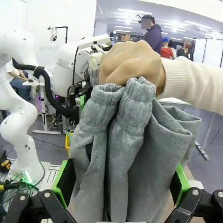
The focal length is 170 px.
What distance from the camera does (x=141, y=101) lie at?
0.110 m

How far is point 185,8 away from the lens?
3205 millimetres

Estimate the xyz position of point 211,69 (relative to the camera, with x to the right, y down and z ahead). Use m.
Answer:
(0.198, -0.086, 0.286)

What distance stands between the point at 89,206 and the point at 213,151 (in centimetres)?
274.2

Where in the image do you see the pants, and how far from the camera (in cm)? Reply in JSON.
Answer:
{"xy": [124, 140], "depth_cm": 11.3}

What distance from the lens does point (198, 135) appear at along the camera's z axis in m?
2.721

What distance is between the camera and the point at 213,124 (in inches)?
124.26

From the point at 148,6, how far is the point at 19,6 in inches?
125.57

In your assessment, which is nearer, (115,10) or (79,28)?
(79,28)

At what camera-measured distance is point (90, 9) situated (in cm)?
339.0

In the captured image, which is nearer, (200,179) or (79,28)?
(200,179)

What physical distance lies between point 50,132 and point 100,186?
2.568m

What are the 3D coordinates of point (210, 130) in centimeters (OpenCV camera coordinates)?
(192.9, 36.9, 288.9)

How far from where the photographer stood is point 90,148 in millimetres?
124

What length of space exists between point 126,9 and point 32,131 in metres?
4.244

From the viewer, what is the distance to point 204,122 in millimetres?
3238

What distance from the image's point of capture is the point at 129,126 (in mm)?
112

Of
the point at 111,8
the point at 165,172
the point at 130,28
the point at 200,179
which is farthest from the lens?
the point at 130,28
